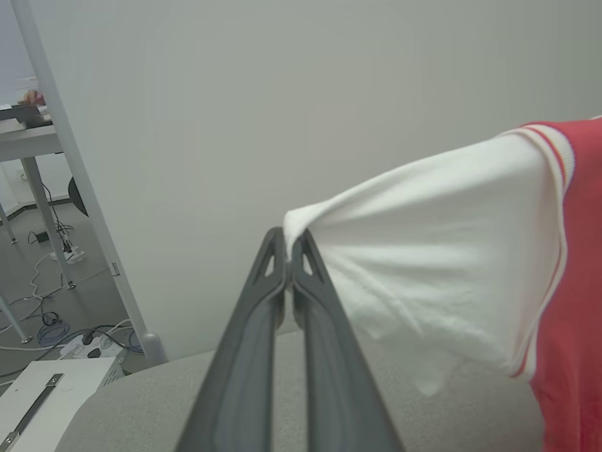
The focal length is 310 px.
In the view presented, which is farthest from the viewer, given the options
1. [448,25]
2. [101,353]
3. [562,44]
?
[101,353]

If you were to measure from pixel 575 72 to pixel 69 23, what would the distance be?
0.99 m

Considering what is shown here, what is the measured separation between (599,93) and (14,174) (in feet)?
12.00

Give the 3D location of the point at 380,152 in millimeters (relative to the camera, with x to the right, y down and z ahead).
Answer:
(167, -157, 661)

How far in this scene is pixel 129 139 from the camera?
1.779 feet

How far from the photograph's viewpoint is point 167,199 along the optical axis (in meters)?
0.61

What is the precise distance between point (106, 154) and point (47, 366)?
64.2cm

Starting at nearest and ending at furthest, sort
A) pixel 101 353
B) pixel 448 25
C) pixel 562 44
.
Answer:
pixel 448 25 < pixel 562 44 < pixel 101 353

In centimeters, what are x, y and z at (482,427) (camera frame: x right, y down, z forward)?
(21.7, 24.2, 38.0)

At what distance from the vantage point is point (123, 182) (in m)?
0.58

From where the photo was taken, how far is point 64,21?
1.404 feet

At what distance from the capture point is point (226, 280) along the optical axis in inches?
28.27

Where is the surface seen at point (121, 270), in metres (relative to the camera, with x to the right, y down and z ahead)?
(-0.402, 0.100, 0.655)

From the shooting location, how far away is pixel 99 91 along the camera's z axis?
49.4 centimetres

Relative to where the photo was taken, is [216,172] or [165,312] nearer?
[216,172]

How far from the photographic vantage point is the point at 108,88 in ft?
1.62

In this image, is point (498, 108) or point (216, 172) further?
point (498, 108)

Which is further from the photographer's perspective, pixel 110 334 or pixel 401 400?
pixel 110 334

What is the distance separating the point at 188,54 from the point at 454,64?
0.51 meters

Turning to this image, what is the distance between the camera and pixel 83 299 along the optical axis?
51.25 inches

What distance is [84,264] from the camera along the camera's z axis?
159.1 centimetres

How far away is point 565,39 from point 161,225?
0.94 meters

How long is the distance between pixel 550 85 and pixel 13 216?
11.576ft
